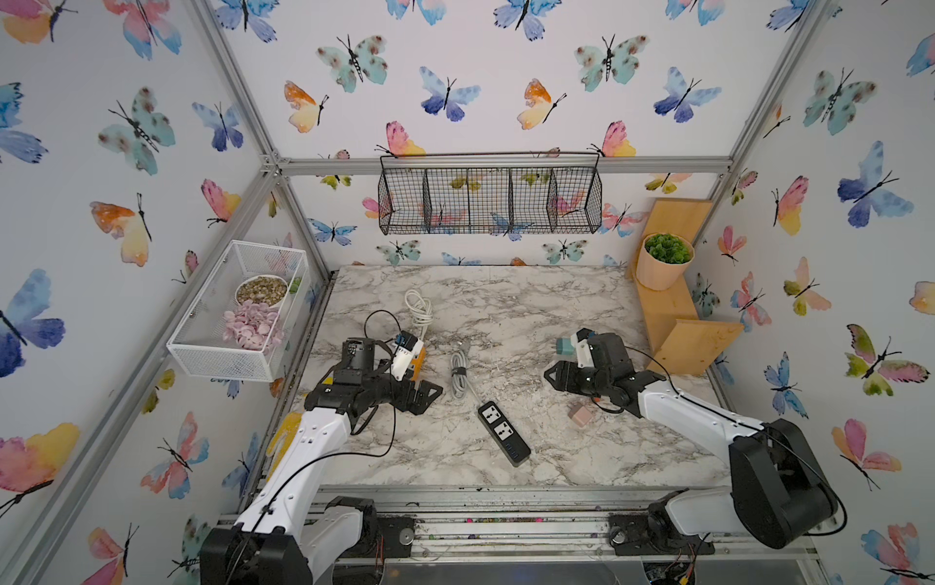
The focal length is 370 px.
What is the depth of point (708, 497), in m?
0.562
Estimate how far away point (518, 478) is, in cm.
83.0
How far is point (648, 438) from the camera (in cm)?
88.4
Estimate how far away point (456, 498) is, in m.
0.819
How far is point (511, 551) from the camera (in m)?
0.742
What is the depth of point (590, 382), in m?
0.759
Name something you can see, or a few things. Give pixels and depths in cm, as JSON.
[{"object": "black power strip", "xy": [504, 435], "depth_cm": 86.0}, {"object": "pink plug adapter", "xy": [582, 417], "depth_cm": 89.9}, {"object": "pink flower pile", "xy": [253, 327], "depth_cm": 63.0}, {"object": "bowl of brown pebbles", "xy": [272, 291], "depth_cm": 71.2}, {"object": "grey coiled power cable", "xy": [461, 383], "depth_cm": 94.5}, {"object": "pink pot green plant", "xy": [663, 257], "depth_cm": 101.5}]
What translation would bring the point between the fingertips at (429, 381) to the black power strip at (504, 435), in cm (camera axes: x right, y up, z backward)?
16.9, -13.5, -5.1
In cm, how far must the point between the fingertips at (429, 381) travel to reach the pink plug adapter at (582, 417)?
38.7
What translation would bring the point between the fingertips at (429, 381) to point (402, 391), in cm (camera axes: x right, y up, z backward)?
-3.7, 0.1, 9.9
